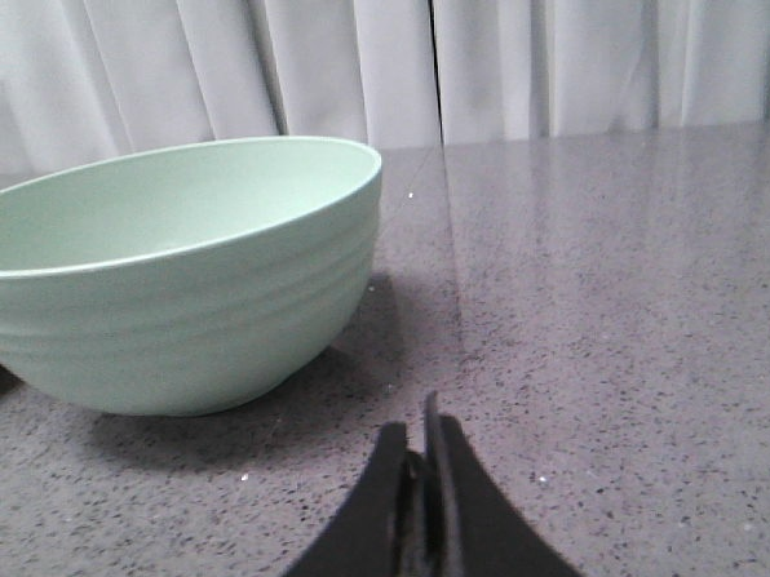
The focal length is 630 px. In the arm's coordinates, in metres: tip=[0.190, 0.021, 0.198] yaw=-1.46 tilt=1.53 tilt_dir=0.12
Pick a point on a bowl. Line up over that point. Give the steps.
Bowl: pixel (176, 278)
Spot straight below the gripper: below the image
Gap right in the image ≈ -0.081 m
Gap up in the image ≈ 0.102 m
Image right, in the arm's axes = (cos(yaw), sin(yaw)) = (cos(-1.46), sin(-1.46)) = (0.111, -0.994)
Image up, in the arm's axes = (-sin(yaw), cos(yaw)) = (0.994, 0.111)
Move = gap right · image right + gap up · image up = -0.081 · (0.111, -0.994) + 0.102 · (0.994, 0.111) = (0.092, 0.092) m
New position = tip + move = (0.190, 0.021) + (0.092, 0.092) = (0.282, 0.113) m
Length of the move = √(0.092² + 0.092²) = 0.130 m
Lined up to begin with (within 0.02 m)? 0.130 ≥ 0.02, so no
